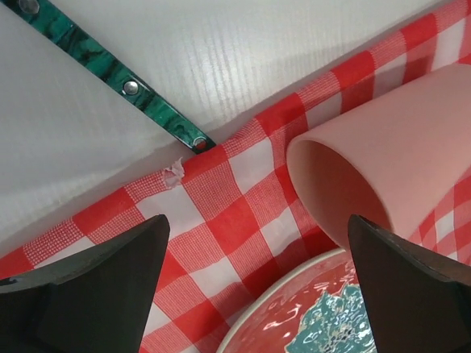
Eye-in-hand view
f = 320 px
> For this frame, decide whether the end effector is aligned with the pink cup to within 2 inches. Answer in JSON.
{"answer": false}
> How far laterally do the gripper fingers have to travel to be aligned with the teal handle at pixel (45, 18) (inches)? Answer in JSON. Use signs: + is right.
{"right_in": -3.2}
